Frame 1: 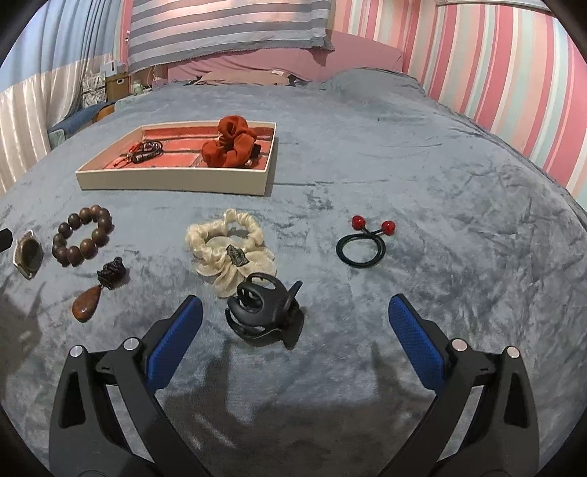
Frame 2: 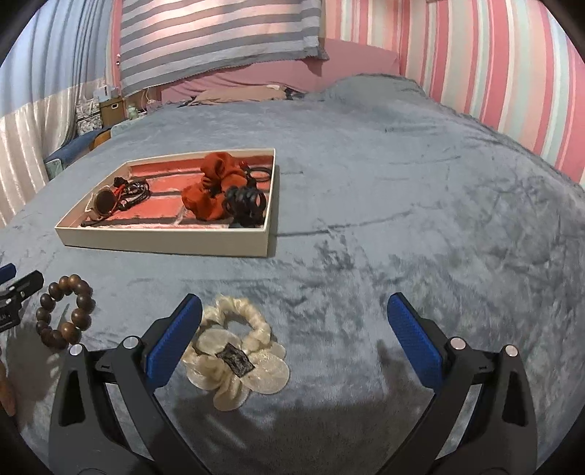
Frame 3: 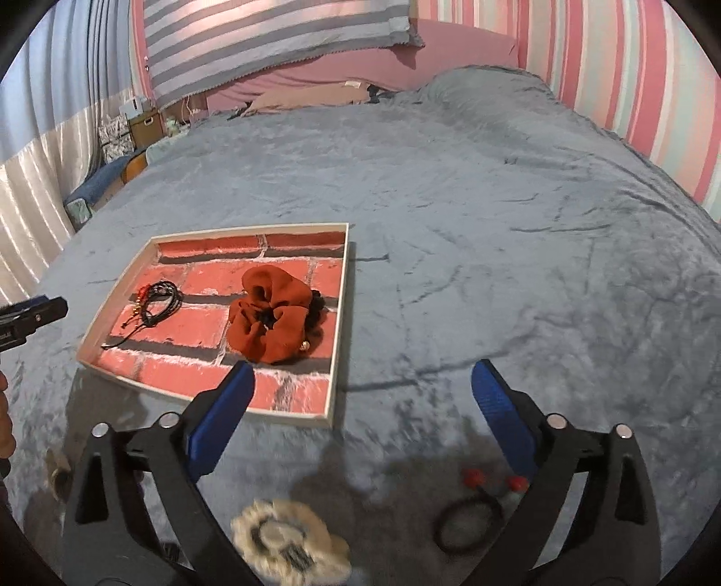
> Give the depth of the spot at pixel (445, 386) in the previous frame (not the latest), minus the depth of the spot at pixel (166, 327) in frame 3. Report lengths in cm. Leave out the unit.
-23.0
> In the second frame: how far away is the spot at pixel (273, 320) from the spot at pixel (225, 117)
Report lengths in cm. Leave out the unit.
86.7
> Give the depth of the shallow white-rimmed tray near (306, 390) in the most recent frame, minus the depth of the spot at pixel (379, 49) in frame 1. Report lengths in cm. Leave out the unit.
-111.0
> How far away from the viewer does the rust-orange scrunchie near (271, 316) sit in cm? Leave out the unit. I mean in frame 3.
24.7
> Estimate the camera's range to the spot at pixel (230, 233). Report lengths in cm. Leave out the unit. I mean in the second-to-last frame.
20.2
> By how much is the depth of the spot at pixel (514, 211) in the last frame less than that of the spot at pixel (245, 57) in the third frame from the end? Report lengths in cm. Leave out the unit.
94.8
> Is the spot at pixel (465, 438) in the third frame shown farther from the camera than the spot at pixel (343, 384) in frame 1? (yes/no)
yes
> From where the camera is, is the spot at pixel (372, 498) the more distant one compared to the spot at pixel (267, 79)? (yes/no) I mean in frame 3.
no
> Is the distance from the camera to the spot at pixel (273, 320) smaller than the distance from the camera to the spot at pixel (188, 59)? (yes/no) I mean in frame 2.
yes
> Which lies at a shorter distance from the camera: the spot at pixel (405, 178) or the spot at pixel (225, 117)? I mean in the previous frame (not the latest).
spot at pixel (405, 178)
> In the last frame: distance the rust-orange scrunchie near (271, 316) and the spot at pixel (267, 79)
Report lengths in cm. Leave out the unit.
168.2
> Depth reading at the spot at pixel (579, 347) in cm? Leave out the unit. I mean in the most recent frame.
22.1
